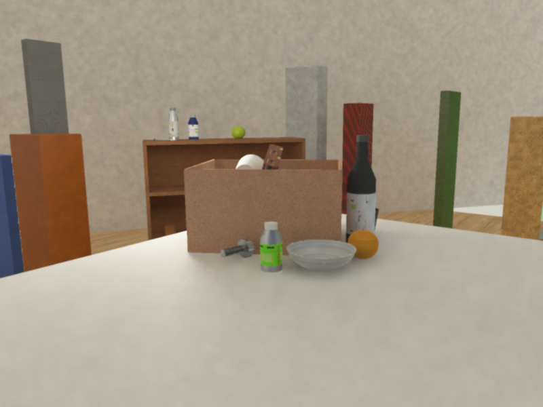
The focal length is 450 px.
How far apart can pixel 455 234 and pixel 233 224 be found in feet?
2.229

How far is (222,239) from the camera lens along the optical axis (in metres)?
1.177

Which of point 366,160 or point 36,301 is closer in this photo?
point 36,301

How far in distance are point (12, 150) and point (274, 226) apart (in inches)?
74.17

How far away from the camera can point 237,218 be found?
1.161 metres

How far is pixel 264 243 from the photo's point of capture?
102.5 centimetres

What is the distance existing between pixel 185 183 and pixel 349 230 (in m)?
0.449

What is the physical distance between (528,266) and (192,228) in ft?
2.683

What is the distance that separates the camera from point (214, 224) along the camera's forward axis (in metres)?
1.172

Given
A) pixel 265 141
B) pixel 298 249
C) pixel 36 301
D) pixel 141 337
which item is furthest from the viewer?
pixel 265 141

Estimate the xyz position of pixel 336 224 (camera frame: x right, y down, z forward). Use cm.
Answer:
(16.3, 5.2, 113.1)

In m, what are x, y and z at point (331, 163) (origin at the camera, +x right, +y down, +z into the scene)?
(0.185, -0.125, 1.398)

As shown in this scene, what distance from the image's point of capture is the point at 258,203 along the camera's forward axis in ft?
3.763

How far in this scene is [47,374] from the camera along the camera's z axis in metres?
0.623

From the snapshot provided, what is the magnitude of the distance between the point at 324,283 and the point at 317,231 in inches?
8.23

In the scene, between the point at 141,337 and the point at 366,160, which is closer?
the point at 141,337

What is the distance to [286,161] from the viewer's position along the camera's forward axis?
1.415 m

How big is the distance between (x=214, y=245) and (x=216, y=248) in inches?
0.41

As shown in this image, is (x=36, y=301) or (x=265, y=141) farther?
(x=265, y=141)

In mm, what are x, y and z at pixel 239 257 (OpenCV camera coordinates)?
(-80, 137, 1148)

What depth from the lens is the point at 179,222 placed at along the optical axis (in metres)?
2.473

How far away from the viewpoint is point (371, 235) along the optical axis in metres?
1.105

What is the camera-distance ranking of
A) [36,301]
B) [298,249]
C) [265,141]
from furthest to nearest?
1. [265,141]
2. [298,249]
3. [36,301]
